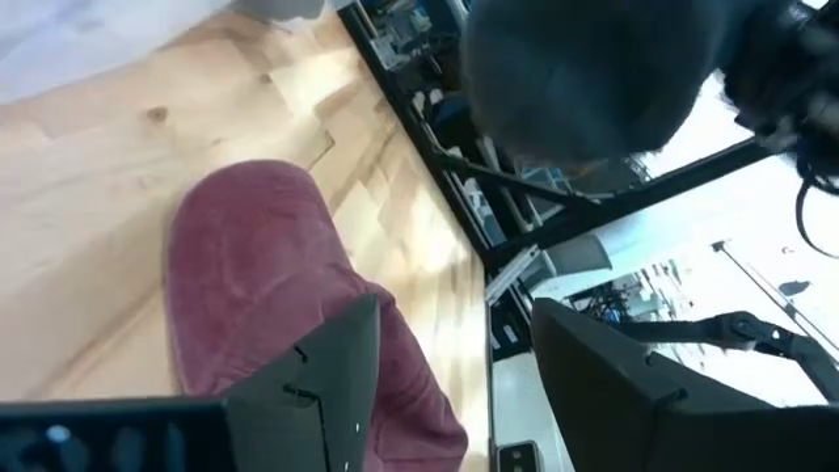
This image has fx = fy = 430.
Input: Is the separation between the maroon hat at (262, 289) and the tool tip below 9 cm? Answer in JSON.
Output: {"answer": false}
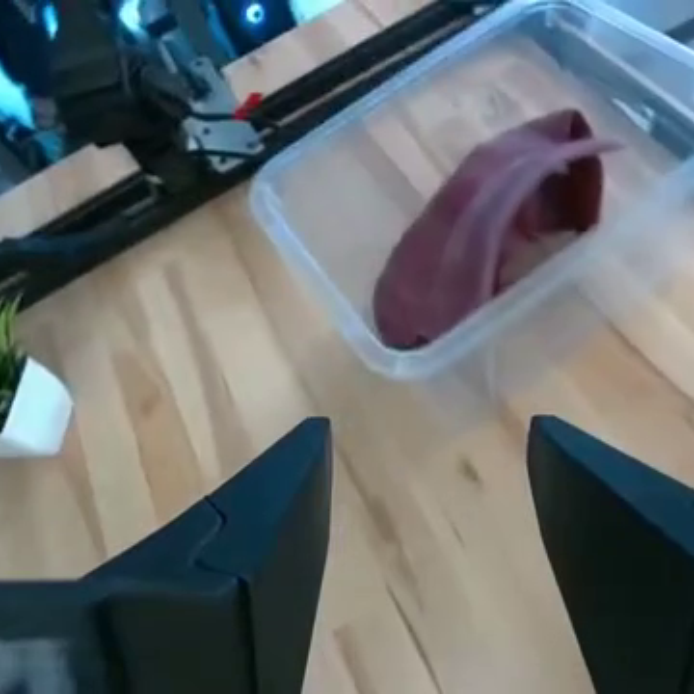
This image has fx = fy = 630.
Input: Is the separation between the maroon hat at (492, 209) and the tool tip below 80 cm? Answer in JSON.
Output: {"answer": true}
